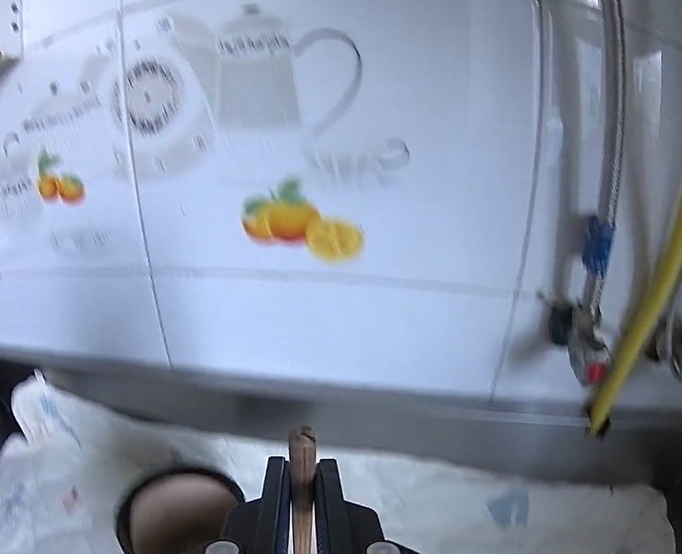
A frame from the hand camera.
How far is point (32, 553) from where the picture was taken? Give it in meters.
about 0.272 m
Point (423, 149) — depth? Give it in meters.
about 0.308 m
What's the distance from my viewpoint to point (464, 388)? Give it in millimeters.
about 385 mm
